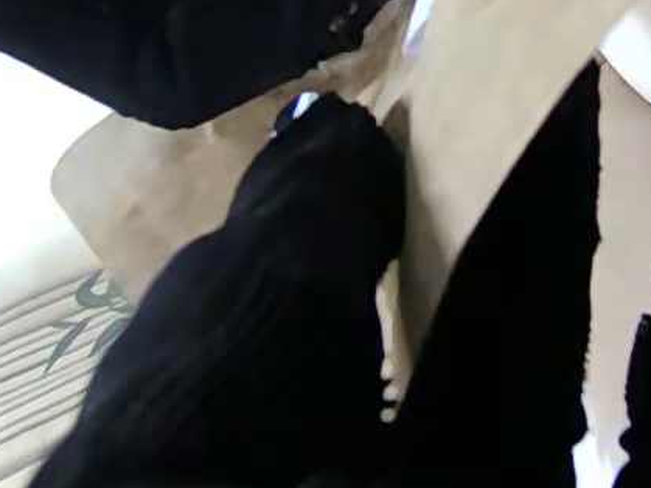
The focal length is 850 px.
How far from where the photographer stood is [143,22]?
0.148 meters

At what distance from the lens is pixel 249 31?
0.496 ft

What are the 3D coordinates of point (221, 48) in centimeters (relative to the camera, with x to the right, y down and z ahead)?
(-1.7, -3.4, 15.0)

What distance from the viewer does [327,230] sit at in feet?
0.306

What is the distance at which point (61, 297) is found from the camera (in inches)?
33.21

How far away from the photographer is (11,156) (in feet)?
3.299

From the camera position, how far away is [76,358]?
77.6 centimetres

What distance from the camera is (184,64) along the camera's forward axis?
149 millimetres

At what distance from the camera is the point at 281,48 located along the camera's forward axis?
152 millimetres

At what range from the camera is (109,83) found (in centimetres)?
14.9
